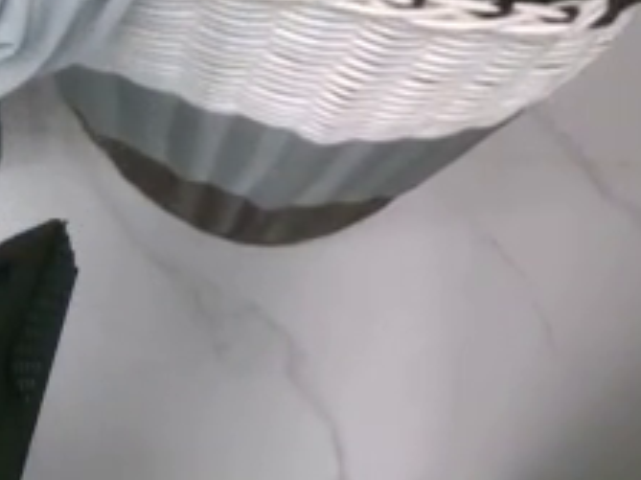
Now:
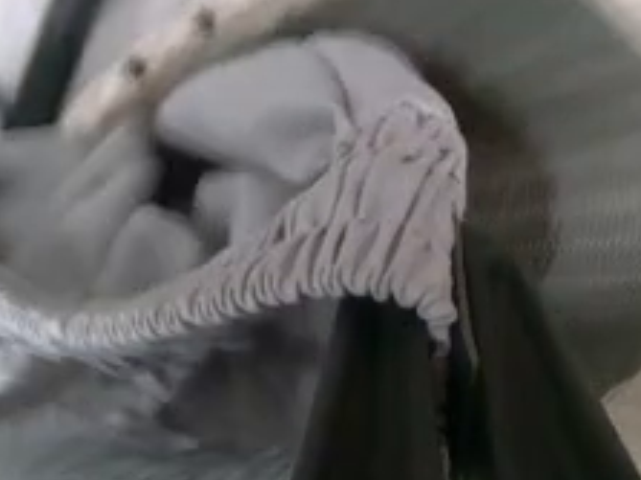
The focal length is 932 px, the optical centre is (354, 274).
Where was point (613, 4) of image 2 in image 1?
out of view
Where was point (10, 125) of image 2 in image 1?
out of view
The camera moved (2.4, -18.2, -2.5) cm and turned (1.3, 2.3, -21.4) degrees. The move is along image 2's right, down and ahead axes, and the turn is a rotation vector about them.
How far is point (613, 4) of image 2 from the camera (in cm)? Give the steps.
Same point in image 1: out of view, so can't triangulate
Depth ≈ 60.4 cm
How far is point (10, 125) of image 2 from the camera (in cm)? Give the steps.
Same point in image 1: out of view, so can't triangulate
Depth ≈ 75.4 cm
